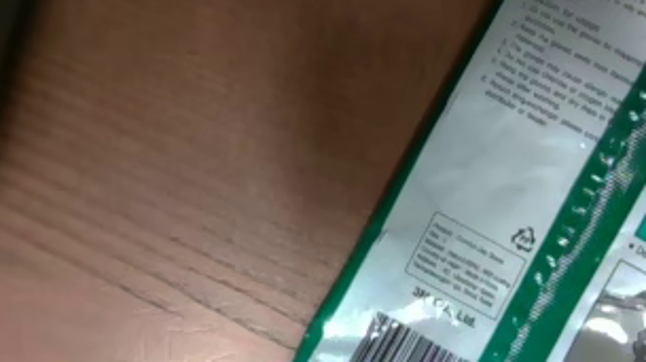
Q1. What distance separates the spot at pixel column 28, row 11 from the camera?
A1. 9.6 inches.

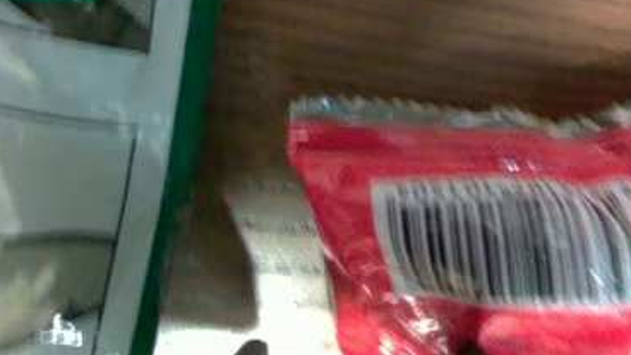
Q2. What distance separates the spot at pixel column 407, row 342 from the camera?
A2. 3.5 inches.

